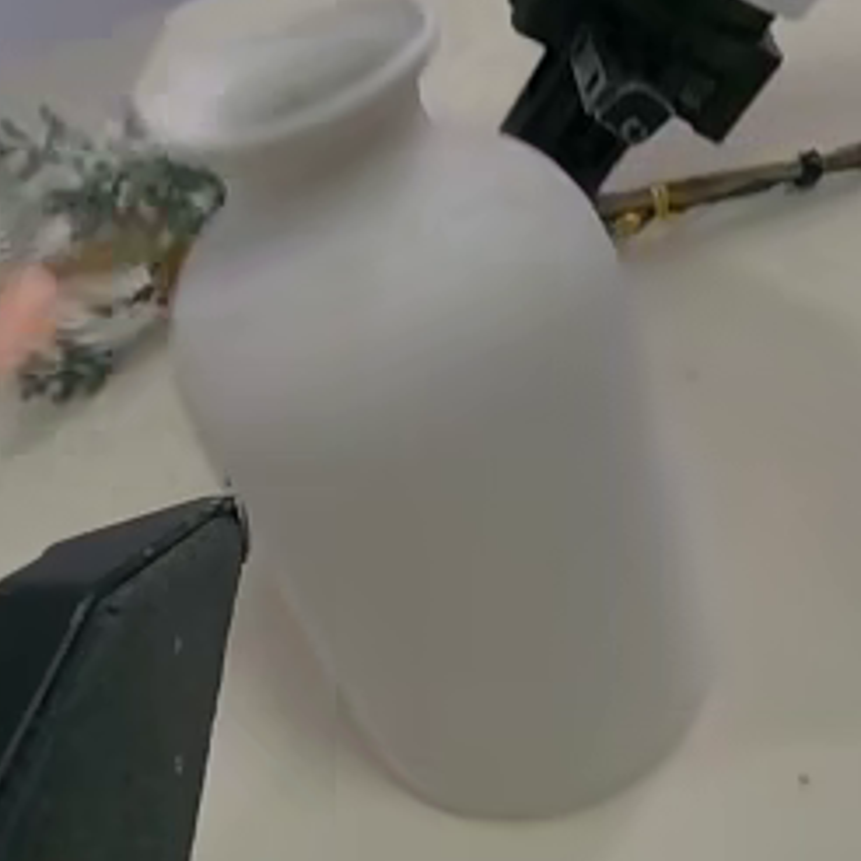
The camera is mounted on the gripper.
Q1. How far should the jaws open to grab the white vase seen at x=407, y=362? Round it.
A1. 7 cm or so.

